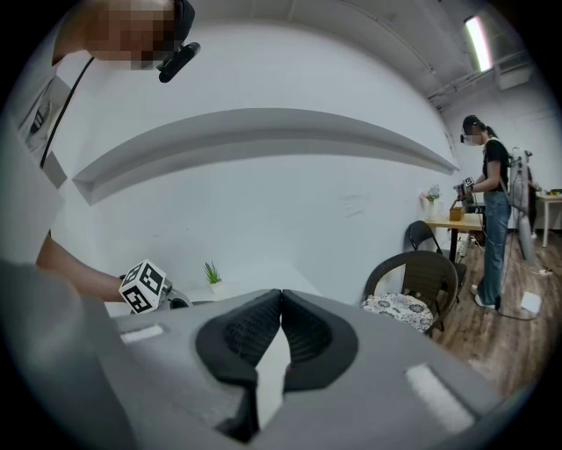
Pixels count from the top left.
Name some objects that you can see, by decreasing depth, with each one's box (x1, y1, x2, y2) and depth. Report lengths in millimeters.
- green potted plant: [205, 262, 221, 294]; 513 mm
- white flower vase: [210, 282, 224, 294]; 500 mm

